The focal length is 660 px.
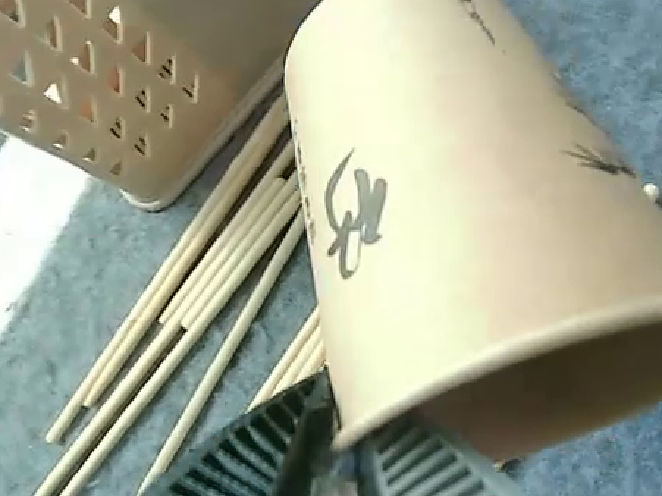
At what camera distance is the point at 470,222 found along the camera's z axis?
0.10 m

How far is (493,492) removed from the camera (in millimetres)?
92

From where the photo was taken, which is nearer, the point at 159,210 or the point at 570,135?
the point at 570,135

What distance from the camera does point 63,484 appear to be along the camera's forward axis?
29.4 centimetres

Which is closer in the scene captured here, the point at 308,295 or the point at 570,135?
the point at 570,135

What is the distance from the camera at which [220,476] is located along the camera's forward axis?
100 mm

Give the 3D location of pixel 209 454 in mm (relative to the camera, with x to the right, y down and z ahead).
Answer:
(-20, 33, 105)

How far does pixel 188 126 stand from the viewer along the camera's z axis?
293 mm

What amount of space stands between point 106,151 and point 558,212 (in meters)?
0.21

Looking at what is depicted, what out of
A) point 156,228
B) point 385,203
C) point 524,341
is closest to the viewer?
point 524,341

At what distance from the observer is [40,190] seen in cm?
35.2

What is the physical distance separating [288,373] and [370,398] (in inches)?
6.33

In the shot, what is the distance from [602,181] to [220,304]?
0.658ft

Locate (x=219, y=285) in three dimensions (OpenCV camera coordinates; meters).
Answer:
(-0.048, 0.016, 0.286)

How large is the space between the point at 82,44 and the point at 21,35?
2.1 cm

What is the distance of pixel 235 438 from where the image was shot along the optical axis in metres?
0.11

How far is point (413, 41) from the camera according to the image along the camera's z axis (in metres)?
0.14

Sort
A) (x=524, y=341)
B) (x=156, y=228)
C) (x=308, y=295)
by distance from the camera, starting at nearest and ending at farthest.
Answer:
(x=524, y=341) → (x=308, y=295) → (x=156, y=228)

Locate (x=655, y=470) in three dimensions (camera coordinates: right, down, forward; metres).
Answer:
(0.104, 0.071, 0.207)

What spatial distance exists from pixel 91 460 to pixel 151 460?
2.9 centimetres

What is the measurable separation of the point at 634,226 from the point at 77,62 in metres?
0.20

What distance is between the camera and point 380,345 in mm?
106

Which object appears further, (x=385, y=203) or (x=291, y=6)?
(x=291, y=6)
